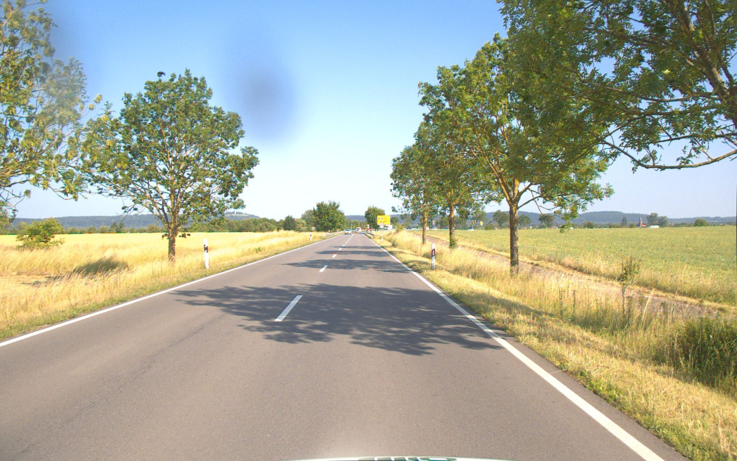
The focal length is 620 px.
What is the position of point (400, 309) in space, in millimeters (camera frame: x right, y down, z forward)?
(499, 1513, 11870)

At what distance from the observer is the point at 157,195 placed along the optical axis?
30.2 metres

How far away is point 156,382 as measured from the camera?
6.16 meters

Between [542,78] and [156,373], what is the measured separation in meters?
5.49

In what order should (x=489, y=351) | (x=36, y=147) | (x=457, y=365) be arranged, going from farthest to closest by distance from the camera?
(x=36, y=147), (x=489, y=351), (x=457, y=365)

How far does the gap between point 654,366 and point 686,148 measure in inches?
108

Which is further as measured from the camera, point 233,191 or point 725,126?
point 233,191

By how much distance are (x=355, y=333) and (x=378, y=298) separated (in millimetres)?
4659

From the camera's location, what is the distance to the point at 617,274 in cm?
2612

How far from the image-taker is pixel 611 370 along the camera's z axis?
674 centimetres

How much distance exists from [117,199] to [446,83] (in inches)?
650

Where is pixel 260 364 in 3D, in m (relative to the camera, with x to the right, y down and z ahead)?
(-1.30, 1.48, 7.01)

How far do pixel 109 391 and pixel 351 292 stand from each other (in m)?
9.50

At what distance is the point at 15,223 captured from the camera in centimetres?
1375

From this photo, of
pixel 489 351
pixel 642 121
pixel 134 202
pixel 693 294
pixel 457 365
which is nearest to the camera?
pixel 457 365

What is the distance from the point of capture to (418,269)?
77.9 ft

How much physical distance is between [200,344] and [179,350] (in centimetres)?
51

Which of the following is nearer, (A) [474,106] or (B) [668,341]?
(B) [668,341]

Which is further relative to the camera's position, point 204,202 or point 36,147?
point 204,202

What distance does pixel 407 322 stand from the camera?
1033 cm

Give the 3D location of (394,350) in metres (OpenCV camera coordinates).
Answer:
(0.25, 1.51, 7.92)

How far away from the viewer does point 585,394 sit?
590 cm

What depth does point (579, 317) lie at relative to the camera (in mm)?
12674
